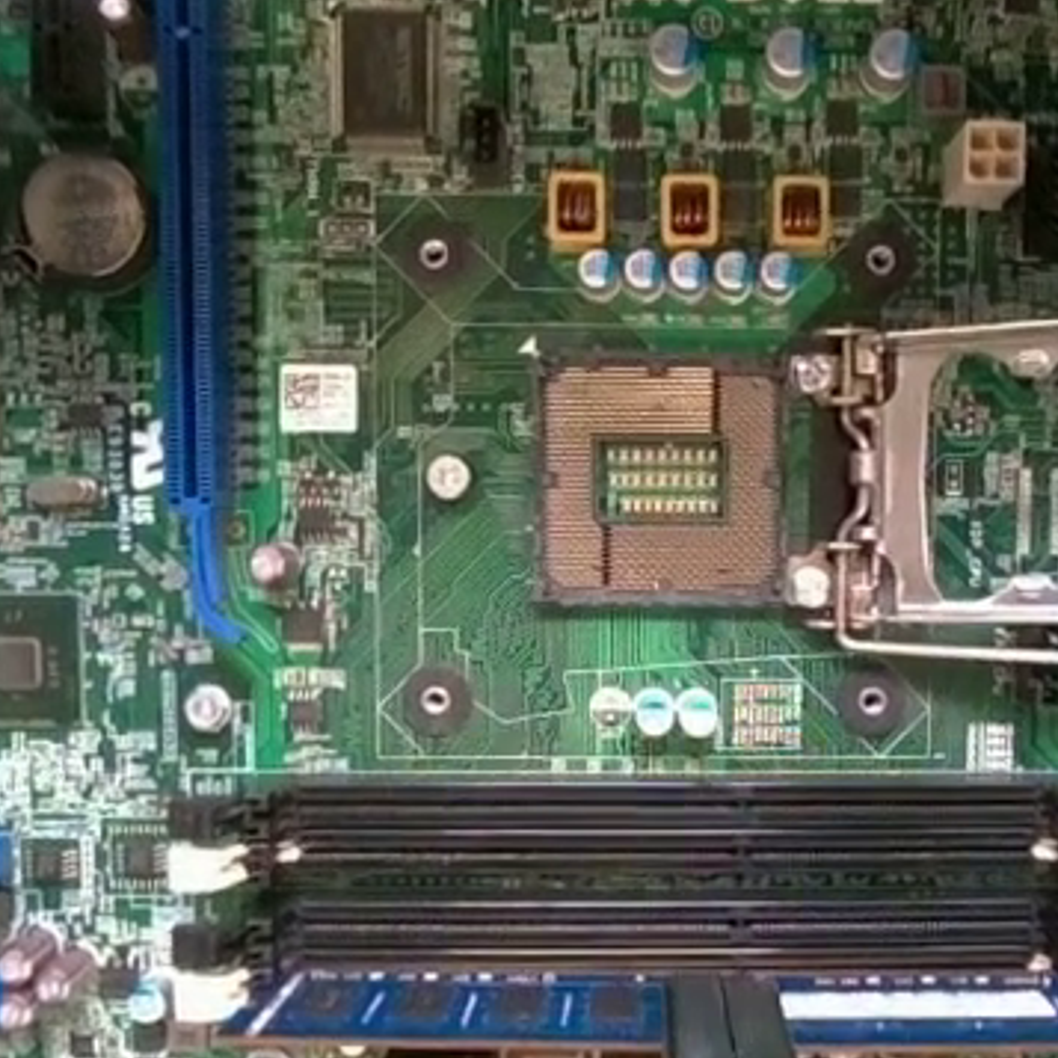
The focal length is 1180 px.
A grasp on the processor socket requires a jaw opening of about 3.9 cm.
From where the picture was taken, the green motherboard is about 19.9 cm away.
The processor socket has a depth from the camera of 19.8 cm.
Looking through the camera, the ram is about 18.2 cm away.
